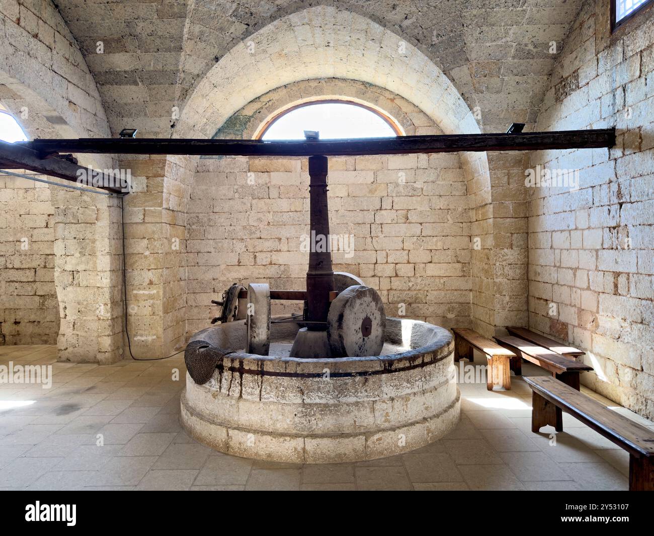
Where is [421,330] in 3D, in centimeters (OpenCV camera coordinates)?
(110, 73, 508)

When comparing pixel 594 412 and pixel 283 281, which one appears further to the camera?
pixel 283 281

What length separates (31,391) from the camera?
5008 mm

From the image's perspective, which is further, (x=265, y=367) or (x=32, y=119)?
(x=32, y=119)

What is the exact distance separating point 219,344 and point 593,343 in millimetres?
4133

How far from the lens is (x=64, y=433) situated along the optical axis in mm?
3840

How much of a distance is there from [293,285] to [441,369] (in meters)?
4.03

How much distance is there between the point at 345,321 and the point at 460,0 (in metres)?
4.11

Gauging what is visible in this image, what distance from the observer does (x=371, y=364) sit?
11.2 ft

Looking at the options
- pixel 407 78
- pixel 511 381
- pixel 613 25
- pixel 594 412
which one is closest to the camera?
pixel 594 412

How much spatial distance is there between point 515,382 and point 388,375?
2647 millimetres

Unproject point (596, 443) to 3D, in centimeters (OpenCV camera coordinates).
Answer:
(221, 144, 356)

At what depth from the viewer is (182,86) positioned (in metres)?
5.86

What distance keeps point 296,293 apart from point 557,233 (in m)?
3.48

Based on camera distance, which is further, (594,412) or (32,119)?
(32,119)

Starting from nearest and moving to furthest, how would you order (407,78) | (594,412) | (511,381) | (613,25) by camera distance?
(594,412) < (613,25) < (511,381) < (407,78)

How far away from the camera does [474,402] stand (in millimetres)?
4586

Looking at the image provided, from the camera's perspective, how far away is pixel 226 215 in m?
7.55

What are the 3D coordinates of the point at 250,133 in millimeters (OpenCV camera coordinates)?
(-1334, -2345, 7562)

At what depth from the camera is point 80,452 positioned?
136 inches

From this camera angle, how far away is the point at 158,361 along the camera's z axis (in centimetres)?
632

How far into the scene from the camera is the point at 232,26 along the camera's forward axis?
5.59 m

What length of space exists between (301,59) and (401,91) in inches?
67.7
